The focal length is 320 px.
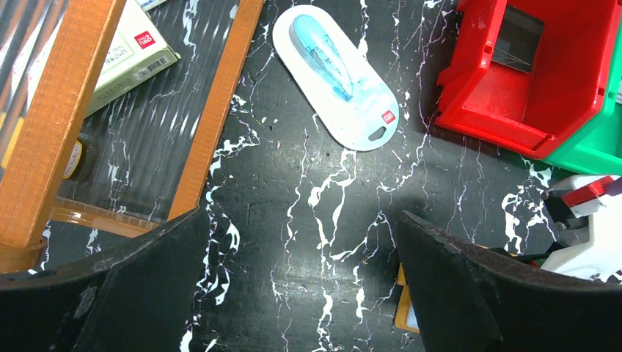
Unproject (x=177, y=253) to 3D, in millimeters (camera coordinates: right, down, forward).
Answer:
(-46, 27, 115)

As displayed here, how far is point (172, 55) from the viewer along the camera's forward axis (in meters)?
0.280

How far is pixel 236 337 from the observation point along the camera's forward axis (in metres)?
0.304

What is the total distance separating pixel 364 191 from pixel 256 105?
0.140 meters

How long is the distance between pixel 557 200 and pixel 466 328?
0.517 feet

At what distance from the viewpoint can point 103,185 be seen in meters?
0.295

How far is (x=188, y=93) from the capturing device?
30.6 centimetres

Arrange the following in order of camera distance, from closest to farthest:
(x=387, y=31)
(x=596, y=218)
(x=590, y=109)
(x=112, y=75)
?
(x=596, y=218) → (x=112, y=75) → (x=590, y=109) → (x=387, y=31)

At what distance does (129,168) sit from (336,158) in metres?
0.200

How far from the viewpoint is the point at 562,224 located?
0.191m

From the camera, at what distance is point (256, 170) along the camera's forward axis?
1.032 ft

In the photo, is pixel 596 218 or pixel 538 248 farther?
pixel 538 248

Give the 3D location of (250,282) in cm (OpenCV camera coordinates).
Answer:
(-5.3, 10.1, 30.8)

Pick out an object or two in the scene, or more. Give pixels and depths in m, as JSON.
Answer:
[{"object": "holder", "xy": [402, 315], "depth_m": 0.320}, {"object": "red bin", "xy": [528, 81], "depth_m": 0.353}]

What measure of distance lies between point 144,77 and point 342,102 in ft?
0.619

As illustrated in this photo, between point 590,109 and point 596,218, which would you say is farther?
point 590,109

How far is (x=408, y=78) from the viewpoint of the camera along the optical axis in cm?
33.9

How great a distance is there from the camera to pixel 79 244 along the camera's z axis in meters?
0.291
